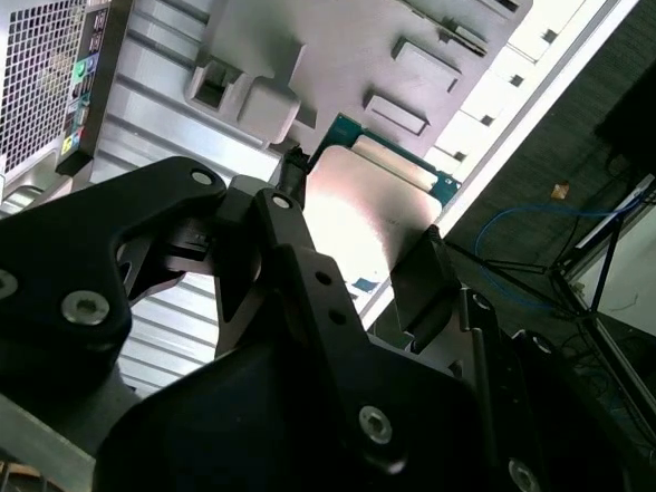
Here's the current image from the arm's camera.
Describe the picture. A black robotic gripper holds its fingers around a green board with a shiny metal cover, over a grey plate and a ribbed metal surface, with a dark floor and cables to the right.
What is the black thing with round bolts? It is a robotic gripper with jointed fingers.
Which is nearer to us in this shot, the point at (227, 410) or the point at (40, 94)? point at (227, 410)
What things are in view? A black gripper, a green board with a shiny metal cover, a grey plate with raised parts, a ribbed metal surface, a metal grille and some cables are in view.
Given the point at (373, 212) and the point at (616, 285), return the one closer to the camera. point at (373, 212)
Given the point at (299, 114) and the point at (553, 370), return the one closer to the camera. point at (553, 370)
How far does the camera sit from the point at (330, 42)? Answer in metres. 0.351
